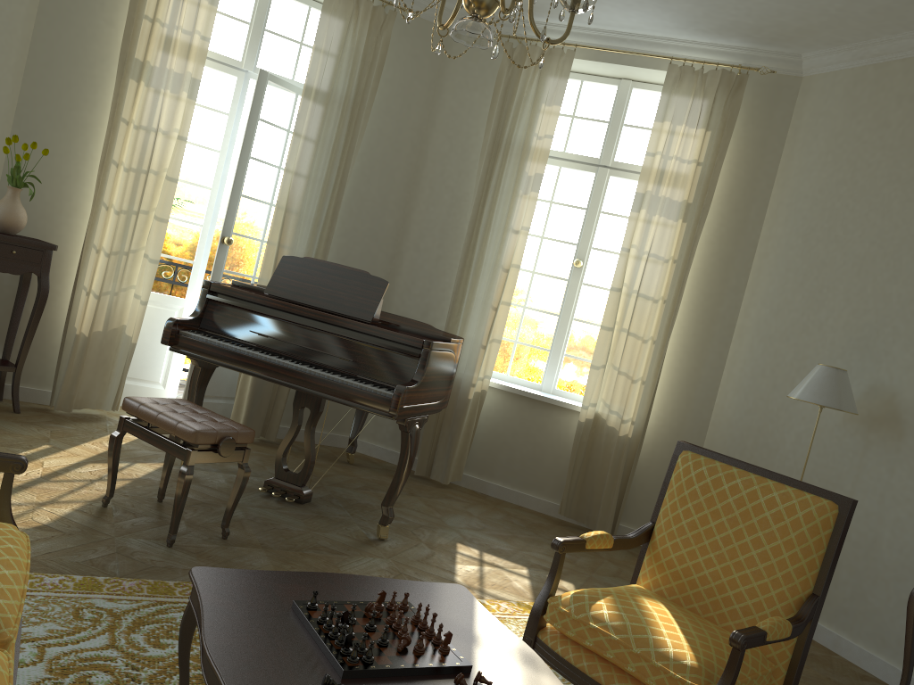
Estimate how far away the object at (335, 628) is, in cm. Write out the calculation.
Opposite edges: (341, 614), (330, 640)
Real span ≈ 6.8 cm
Span in the image = √((341 − 330)² + (640 − 614)²) = 28 px
Focal length ≈ 790 px
Depth = focal length × real span ÷ span in the image = 790 × 6.8 ÷ 28 = 191.9 cm
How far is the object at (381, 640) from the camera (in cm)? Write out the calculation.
Opposite edges: (293, 602), (470, 676)
Real span ≈ 49.8 cm
Span in the image = √((470 − 293)² + (676 − 602)²) = 192 px
Depth = focal length × real span ÷ span in the image = 790 × 49.8 ÷ 192 = 204.9 cm
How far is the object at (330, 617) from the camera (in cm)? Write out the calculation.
Opposite edges: (334, 604), (325, 629)
Real span ≈ 6.8 cm
Span in the image = √((334 − 325)² + (629 − 604)²) = 27 px
Depth = focal length × real span ÷ span in the image = 790 × 6.8 ÷ 27 = 199.0 cm
